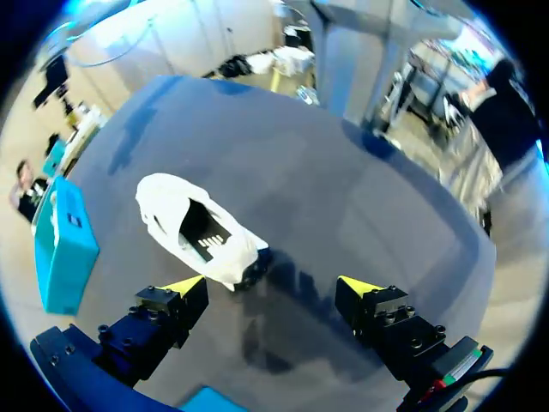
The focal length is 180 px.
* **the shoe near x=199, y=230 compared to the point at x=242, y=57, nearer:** shoe near x=199, y=230
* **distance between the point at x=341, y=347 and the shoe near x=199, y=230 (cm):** 29.9
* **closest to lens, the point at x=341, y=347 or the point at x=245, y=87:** point at x=341, y=347
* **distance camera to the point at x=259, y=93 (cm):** 44.2
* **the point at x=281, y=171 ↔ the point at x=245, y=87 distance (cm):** 34.5
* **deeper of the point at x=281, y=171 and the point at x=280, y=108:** point at x=280, y=108
